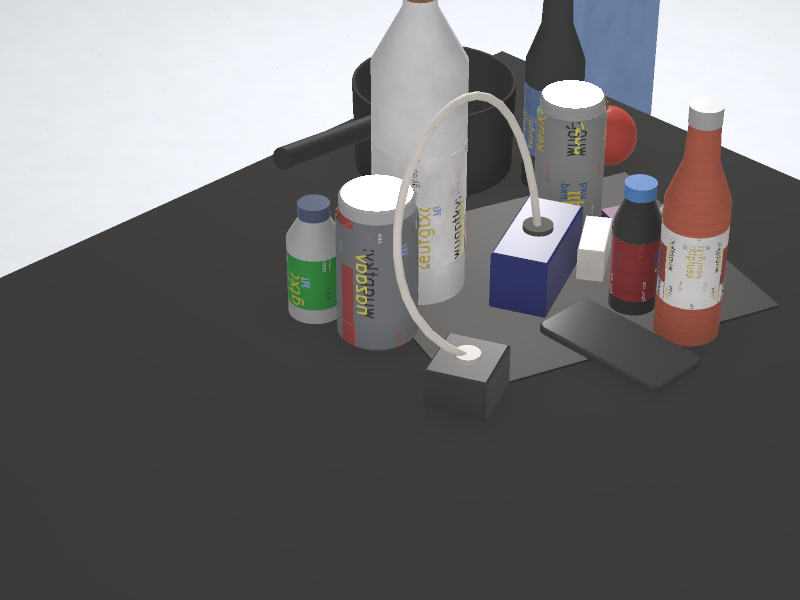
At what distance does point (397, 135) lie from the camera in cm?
178.1

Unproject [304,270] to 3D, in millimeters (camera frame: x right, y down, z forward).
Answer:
(-87, -27, 1821)

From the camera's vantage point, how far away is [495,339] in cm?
182.6

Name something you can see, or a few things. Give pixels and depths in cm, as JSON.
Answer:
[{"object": "bottle", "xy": [635, 248], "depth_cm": 182.0}]

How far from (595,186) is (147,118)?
7.000 feet

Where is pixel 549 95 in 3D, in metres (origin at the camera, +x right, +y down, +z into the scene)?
(0.143, -0.196, 1.911)

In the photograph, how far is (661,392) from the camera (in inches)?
69.36

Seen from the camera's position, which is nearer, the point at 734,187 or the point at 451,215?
the point at 451,215

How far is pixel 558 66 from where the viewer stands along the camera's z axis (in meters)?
1.97

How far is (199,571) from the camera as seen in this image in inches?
61.46

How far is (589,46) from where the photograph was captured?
3716mm

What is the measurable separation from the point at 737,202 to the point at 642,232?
0.26 m

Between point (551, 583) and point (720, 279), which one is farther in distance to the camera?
point (720, 279)

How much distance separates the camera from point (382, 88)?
1.77 metres

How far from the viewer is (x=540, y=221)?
1866 millimetres

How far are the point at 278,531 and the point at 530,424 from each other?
254mm

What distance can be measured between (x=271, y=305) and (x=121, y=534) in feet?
1.15
